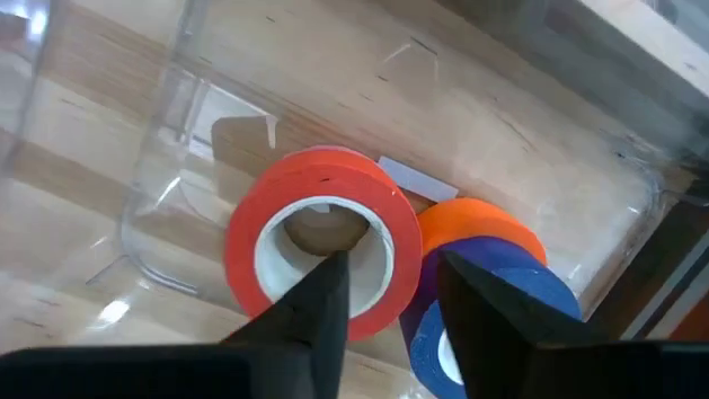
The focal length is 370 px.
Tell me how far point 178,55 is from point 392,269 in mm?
110

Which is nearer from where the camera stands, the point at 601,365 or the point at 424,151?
the point at 601,365

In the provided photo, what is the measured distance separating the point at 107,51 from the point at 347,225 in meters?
0.112

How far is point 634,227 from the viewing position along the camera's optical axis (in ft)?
0.566

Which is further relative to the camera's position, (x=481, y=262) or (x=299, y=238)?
(x=299, y=238)

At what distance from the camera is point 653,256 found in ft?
0.565

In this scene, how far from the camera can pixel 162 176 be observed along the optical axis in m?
0.148

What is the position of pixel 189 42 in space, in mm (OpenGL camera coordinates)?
(-61, 58, -135)

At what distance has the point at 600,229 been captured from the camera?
0.563ft

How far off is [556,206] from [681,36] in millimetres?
77

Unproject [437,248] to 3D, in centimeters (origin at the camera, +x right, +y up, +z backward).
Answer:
(3.1, -1.8, -13.2)

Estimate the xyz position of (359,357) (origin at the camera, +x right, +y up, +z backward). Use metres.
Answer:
(0.002, -0.080, -0.182)

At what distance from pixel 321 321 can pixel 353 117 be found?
9.9cm

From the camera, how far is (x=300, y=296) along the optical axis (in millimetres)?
74

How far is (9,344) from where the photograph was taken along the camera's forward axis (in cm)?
16.5

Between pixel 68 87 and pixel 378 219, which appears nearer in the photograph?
pixel 378 219

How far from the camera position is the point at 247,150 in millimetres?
148

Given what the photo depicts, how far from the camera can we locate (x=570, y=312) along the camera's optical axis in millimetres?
112

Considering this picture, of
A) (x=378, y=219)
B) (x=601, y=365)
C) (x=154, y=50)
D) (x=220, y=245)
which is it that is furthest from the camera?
(x=220, y=245)

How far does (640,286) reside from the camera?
173 millimetres

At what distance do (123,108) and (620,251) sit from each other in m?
0.232

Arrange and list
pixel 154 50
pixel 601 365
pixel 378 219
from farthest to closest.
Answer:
pixel 154 50
pixel 378 219
pixel 601 365

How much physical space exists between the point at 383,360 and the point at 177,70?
160 millimetres
